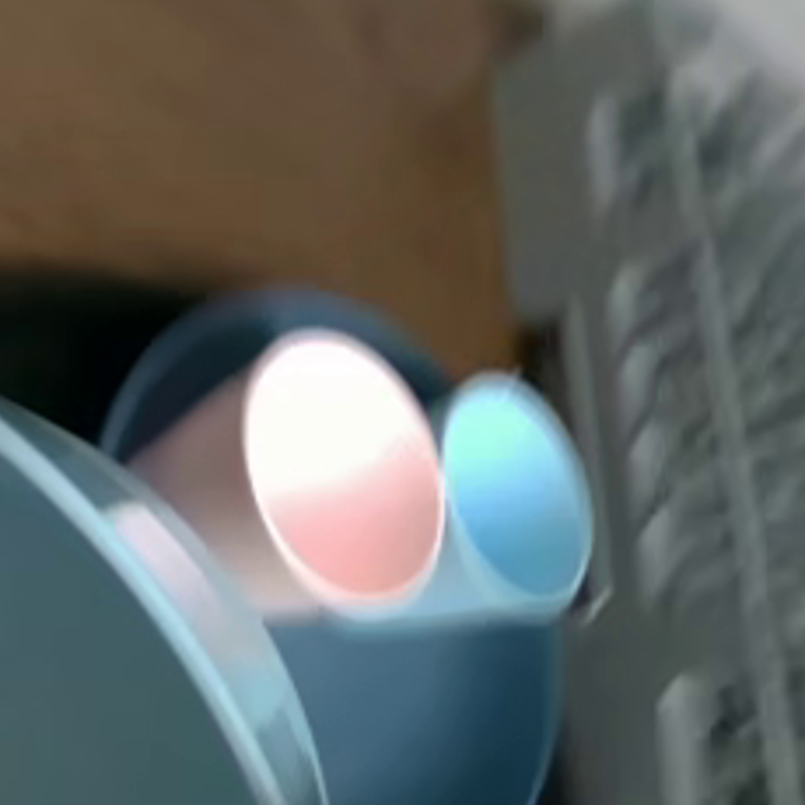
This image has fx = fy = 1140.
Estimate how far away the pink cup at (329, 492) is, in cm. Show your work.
Actual size: about 7.9 cm
Edge pixels: (229, 382), (417, 589)
Size in the image = sqrt((417 - 229)^2 + (589 - 382)^2) = 280 px
Depth = focal length * actual size / size in the image = 1140 * 7.9 / 280 = 32.2 cm
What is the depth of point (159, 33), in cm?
44.5
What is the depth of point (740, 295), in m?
0.697
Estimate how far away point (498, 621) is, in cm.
42.9
